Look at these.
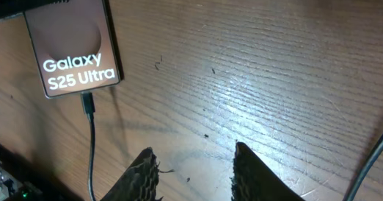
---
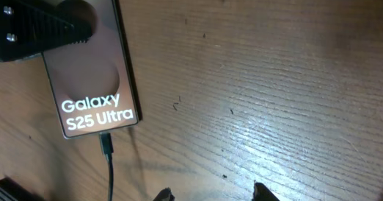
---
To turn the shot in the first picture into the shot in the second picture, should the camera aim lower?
No.
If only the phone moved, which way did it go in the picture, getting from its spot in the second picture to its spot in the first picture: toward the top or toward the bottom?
Toward the top.
